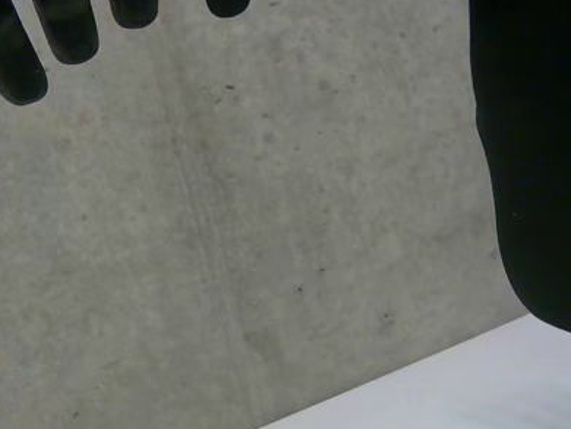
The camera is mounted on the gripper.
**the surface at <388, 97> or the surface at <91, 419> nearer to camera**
surface at <91, 419>

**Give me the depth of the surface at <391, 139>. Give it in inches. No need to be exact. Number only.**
32

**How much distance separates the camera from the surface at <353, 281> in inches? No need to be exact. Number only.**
31

